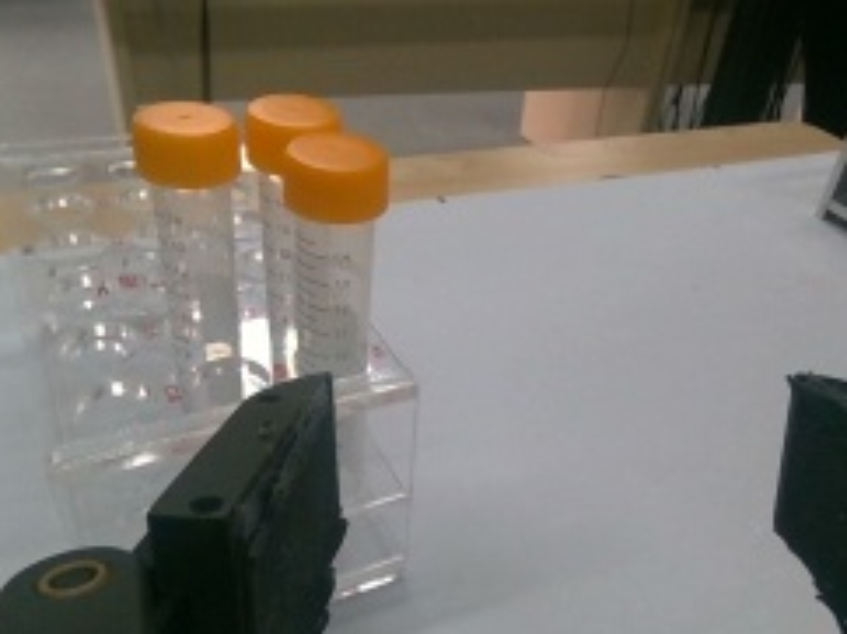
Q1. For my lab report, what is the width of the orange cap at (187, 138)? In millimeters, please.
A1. 20 millimeters

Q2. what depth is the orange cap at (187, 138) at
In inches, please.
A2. 5.9 inches

